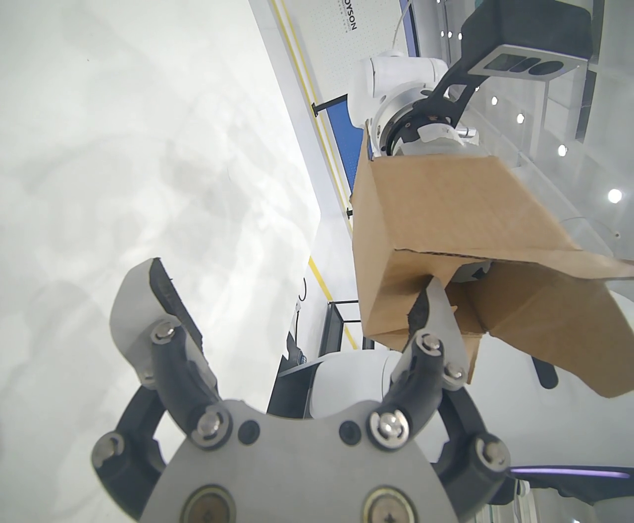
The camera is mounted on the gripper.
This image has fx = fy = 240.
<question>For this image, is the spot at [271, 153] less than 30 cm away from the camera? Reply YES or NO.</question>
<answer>NO</answer>
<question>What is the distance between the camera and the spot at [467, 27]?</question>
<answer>12.4 cm from the camera.</answer>
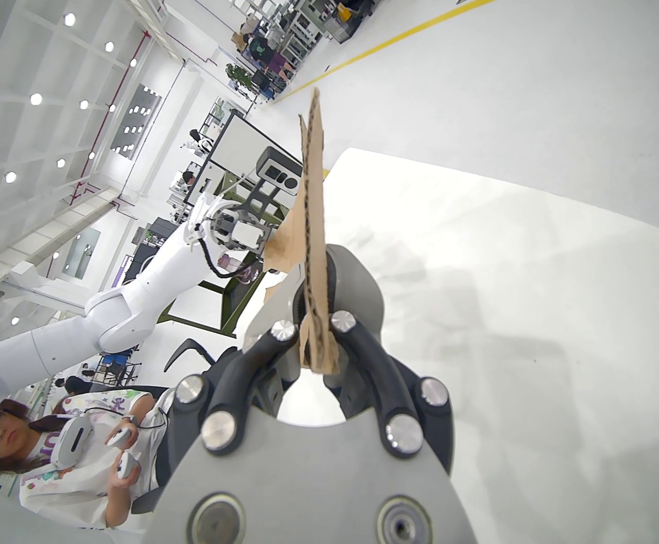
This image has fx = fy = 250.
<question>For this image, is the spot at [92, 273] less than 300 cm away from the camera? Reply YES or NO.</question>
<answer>NO</answer>
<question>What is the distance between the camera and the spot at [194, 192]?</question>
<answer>142.3 cm from the camera.</answer>
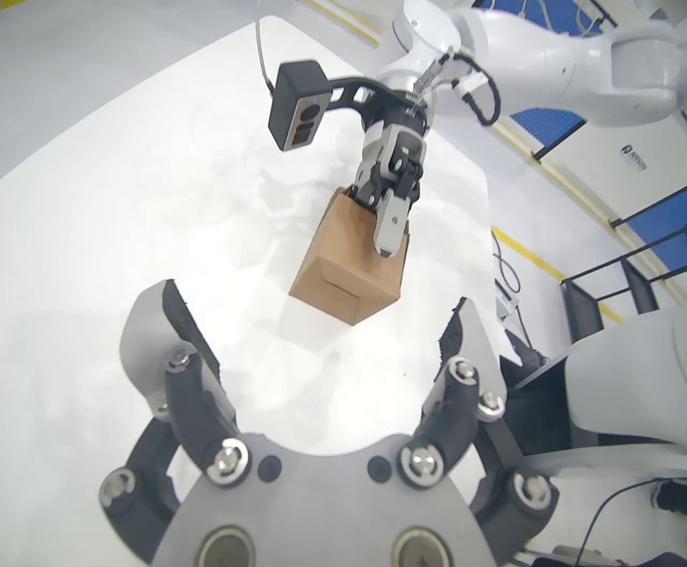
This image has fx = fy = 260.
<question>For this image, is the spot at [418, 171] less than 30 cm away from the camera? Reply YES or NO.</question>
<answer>YES</answer>
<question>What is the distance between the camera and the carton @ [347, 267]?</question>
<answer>21.4 cm from the camera.</answer>
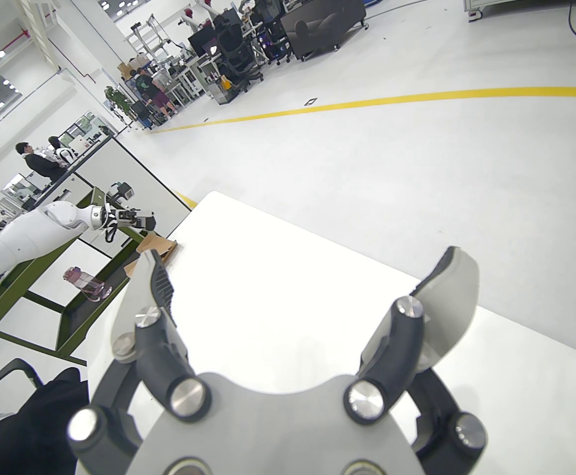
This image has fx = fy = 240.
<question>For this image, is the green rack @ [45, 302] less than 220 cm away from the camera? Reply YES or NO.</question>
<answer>YES</answer>
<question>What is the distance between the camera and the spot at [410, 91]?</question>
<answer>167.1 cm from the camera.</answer>
